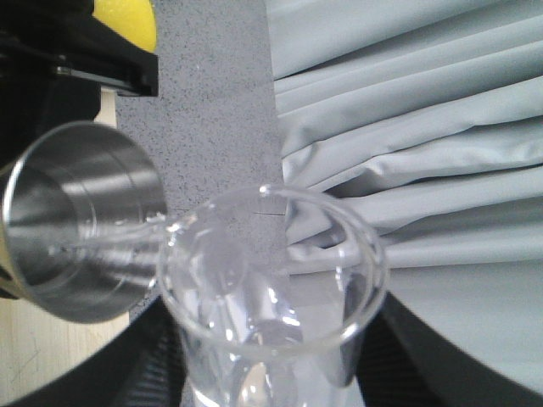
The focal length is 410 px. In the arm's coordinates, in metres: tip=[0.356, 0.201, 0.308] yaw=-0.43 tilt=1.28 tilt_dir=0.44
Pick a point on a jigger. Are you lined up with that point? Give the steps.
Jigger: at (81, 220)
Where the gripper would land if lowered straight down: (222, 314)
Offset right in the picture ≈ -0.033 m
Offset up in the picture ≈ 0.023 m
Picture right, in the arm's axes = (cos(yaw), sin(yaw)) = (cos(-0.43), sin(-0.43)) = (0.909, -0.417)
Picture up, in the arm's axes = (-sin(yaw), cos(yaw)) = (0.417, 0.909)
Move = offset right · picture right + offset up · picture up = -0.033 · (0.909, -0.417) + 0.023 · (0.417, 0.909) = (-0.020, 0.035) m
Goal = tip + move = (0.356, 0.201) + (-0.020, 0.035) = (0.336, 0.236) m
Length of the move = √((-0.020)² + 0.035²) = 0.040 m
Lined up (within 0.02 m)? 0.040 ≥ 0.02, so no
